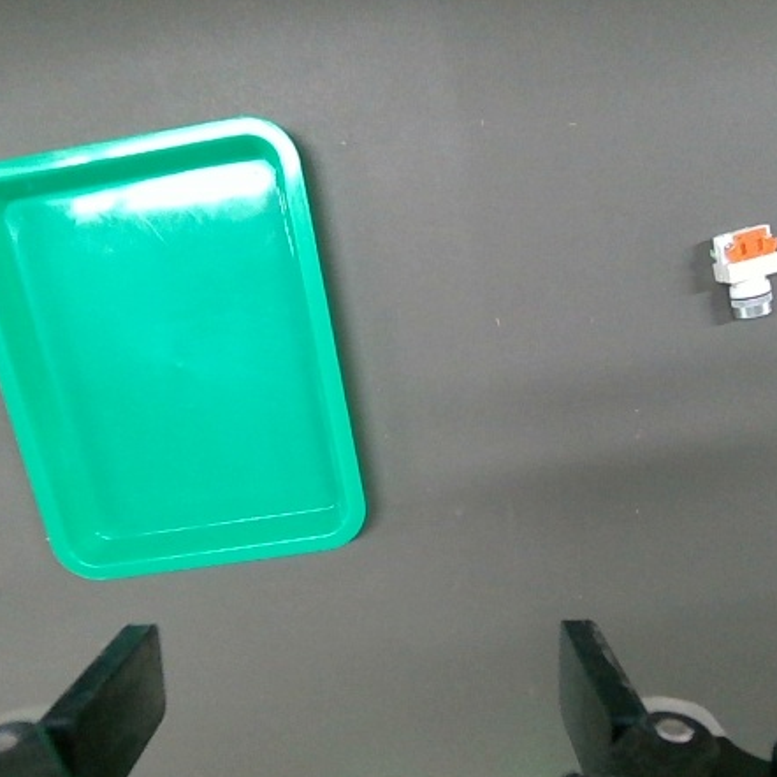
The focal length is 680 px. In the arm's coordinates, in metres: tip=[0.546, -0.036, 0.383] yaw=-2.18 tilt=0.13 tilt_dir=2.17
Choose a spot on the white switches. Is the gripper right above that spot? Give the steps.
White switches: at (747, 273)
Going straight down, the gripper lands at: (416, 384)
Offset right in the image ≈ 0.240 m
Offset up in the image ≈ 0.084 m
Image right, in the arm's axes = (cos(yaw), sin(yaw)) = (cos(-2.18), sin(-2.18)) = (-0.572, -0.820)
Image up, in the arm's axes = (-sin(yaw), cos(yaw)) = (0.820, -0.572)
Move = offset right · image right + offset up · image up = 0.240 · (-0.572, -0.820) + 0.084 · (0.820, -0.572) = (-0.068, -0.245) m
New position = tip + move = (0.546, -0.036) + (-0.068, -0.245) = (0.478, -0.281) m
Length of the move = √((-0.068)² + (-0.245)²) = 0.254 m
Lined up (within 0.02 m)? 0.254 ≥ 0.02, so no
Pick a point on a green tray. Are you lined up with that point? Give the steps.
Green tray: at (155, 350)
Going straight down, the gripper lands at: (416, 384)
Offset right in the image ≈ -0.207 m
Offset up in the image ≈ 0.031 m
Image right, in the arm's axes = (cos(yaw), sin(yaw)) = (cos(-2.18), sin(-2.18)) = (-0.572, -0.820)
Image up, in the arm's axes = (-sin(yaw), cos(yaw)) = (0.820, -0.572)
Move = offset right · image right + offset up · image up = -0.207 · (-0.572, -0.820) + 0.031 · (0.820, -0.572) = (0.144, 0.152) m
New position = tip + move = (0.546, -0.036) + (0.144, 0.152) = (0.690, 0.116) m
Length of the move = √(0.144² + 0.152²) = 0.209 m
Lined up (within 0.02 m)? 0.209 ≥ 0.02, so no
